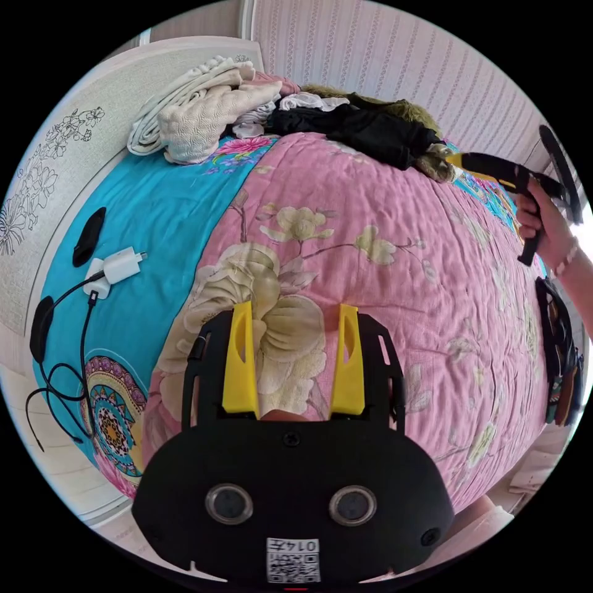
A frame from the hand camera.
How much distance separates the camera from the point at (228, 178)? Close to 22.7cm.
Point to the turquoise sheet. (161, 204)
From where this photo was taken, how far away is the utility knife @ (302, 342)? The camera can't see the utility knife from here.
i need the depth for the pink floral quilt @ (383, 290) Its depth is about 17.5cm.
distance from camera to the point at (170, 225)? The depth is 19.2cm.
